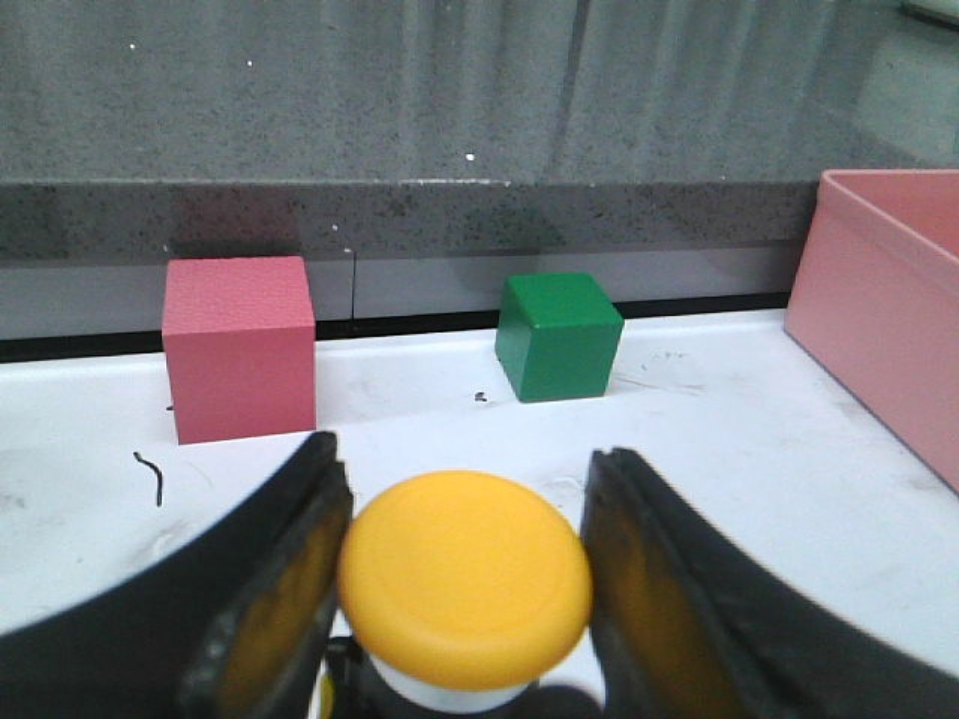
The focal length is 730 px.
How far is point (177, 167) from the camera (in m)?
0.343
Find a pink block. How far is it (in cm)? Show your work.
Location: (237, 315)
Edges: (236, 259), (241, 436)
Size in pixels = sqrt((241 - 236)^2 + (436 - 259)^2) = 177 px
Actual size ≈ 8.1 cm
Distance from the camera = focal length * actual size / size in pixels = 730 * 8.1 / 177 = 33.4 cm
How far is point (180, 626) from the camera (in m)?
0.067
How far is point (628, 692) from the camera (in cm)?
9.5
